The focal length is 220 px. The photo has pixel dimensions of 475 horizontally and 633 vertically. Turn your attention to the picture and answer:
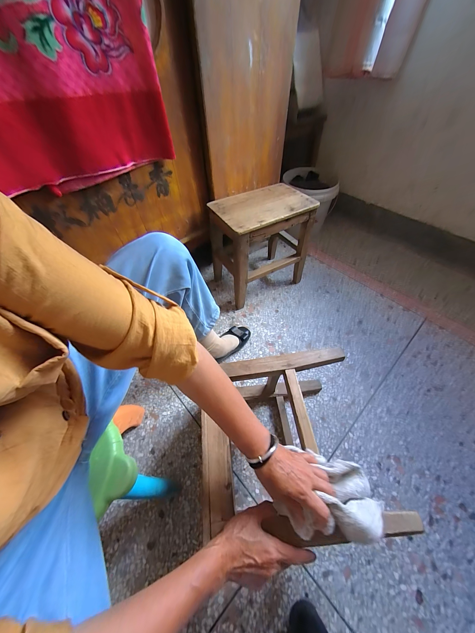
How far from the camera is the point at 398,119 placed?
0.97 meters

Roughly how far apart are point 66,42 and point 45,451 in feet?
2.07

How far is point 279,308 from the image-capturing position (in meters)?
0.89

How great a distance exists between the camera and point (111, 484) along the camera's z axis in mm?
357

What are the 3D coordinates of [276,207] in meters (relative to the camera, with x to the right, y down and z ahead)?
(0.126, -0.354, 0.712)

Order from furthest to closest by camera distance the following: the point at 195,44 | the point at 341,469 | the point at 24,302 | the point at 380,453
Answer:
the point at 380,453, the point at 195,44, the point at 341,469, the point at 24,302

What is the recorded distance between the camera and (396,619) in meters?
0.41

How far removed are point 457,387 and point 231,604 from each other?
0.83 m

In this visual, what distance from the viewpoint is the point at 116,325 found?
22.0 cm

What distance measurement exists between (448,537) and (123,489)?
0.69 metres

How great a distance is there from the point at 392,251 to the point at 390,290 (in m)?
0.27

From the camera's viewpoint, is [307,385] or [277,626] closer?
[277,626]

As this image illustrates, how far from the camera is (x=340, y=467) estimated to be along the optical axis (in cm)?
35.0

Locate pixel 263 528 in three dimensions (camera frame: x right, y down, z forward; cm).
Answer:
(3.9, 31.9, 32.9)

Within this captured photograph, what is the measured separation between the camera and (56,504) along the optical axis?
0.28 m

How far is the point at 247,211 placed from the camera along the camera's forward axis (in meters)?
0.70

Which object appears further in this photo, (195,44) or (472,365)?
(472,365)

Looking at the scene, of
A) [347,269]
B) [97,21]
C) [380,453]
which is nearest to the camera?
[97,21]

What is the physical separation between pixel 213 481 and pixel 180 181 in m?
0.77

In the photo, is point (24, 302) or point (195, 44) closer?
point (24, 302)

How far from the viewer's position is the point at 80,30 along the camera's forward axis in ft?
1.25

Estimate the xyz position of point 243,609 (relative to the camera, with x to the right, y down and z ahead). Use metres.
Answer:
(0.012, 0.568, 0.423)

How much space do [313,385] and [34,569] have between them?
62.7cm
